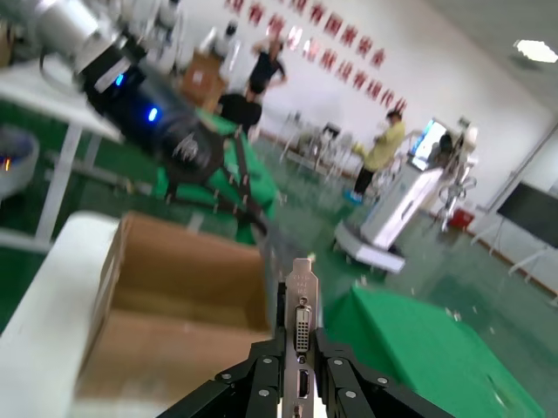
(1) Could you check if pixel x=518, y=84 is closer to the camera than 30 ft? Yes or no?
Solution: Yes
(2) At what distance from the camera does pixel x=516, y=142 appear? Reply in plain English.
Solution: By my estimate, pixel x=516, y=142 is 23.7 ft from the camera.
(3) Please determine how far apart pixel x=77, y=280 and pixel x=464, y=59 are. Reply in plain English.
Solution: distance from pixel x=77, y=280 to pixel x=464, y=59 is roughly 25.4 ft
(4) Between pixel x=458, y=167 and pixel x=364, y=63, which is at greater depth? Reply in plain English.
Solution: Comparing pixel x=364, y=63 and pixel x=458, y=167, the more distant object is pixel x=364, y=63.
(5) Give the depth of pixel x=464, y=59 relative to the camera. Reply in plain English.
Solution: Pixel x=464, y=59 sits 21.5 ft from the camera.
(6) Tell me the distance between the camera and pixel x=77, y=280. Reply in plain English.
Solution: The camera is separated from pixel x=77, y=280 by 2.0 ft.
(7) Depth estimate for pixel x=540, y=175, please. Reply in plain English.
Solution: Seen from the camera, pixel x=540, y=175 lies at a depth of 22.6 ft.
